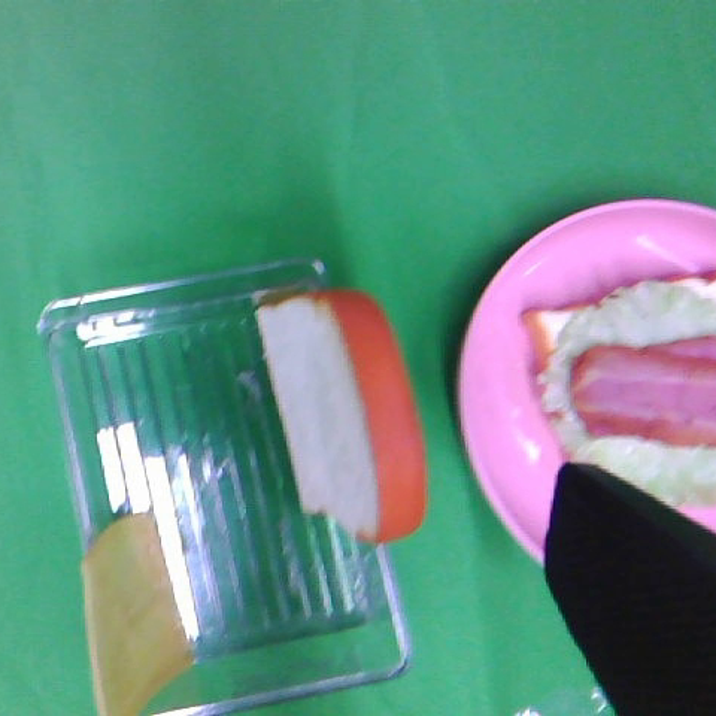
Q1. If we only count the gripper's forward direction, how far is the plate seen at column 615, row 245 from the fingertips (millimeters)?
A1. 276 mm

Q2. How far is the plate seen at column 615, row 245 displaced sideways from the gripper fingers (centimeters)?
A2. right: 19.5 cm

